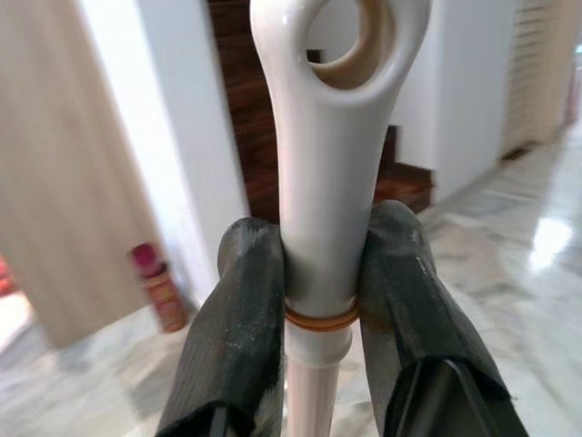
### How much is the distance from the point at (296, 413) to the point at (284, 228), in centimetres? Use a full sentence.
The direct distance between the point at (296, 413) and the point at (284, 228) works out to 7.9 cm.

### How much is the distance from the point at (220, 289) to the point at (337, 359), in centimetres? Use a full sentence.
The direct distance between the point at (220, 289) and the point at (337, 359) works out to 5.5 cm.

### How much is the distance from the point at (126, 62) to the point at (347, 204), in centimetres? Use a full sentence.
The direct distance between the point at (126, 62) and the point at (347, 204) works out to 97.0 cm.

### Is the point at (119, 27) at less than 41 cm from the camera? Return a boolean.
False

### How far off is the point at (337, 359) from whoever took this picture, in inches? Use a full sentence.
The distance between the lens and the point at (337, 359) is 4.3 in.

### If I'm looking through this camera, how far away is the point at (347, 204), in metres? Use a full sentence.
Along the camera's viewing axis, the point at (347, 204) is 0.076 m out.

